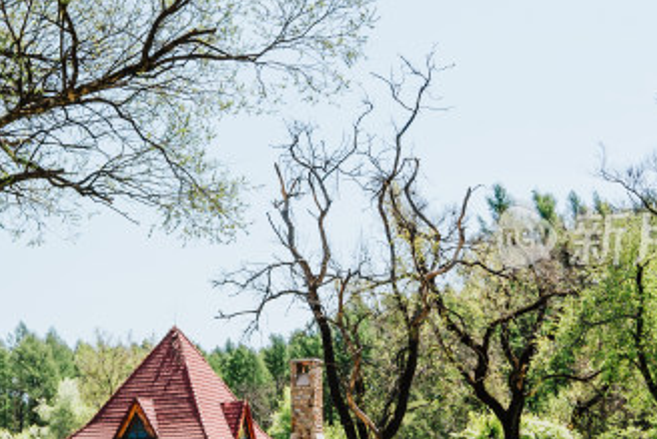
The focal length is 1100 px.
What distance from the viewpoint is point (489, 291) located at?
3170 centimetres

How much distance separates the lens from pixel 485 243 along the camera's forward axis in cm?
2565

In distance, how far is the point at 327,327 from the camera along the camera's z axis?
85.7 ft

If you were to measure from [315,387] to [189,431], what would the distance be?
1021 cm

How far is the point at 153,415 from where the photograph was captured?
4305 cm

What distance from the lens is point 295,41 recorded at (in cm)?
1362

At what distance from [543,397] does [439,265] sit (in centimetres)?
1307

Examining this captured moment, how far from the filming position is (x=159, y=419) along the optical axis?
43.0 m

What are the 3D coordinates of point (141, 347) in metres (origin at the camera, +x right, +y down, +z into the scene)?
(-11.93, 8.22, 69.55)

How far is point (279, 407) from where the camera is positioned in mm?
66409

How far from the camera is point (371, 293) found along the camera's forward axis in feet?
87.5

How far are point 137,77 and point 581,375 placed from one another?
18.2 metres

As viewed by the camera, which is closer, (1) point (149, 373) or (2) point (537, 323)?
(2) point (537, 323)

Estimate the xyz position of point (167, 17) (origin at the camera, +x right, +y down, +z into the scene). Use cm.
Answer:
(-190, -240, 1294)

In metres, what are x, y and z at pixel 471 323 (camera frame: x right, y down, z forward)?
(3.62, 2.71, 29.57)

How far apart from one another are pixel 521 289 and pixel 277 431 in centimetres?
3440

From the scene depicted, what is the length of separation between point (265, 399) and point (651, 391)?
177ft

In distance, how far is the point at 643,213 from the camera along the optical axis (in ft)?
84.7

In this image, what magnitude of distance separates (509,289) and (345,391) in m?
5.18
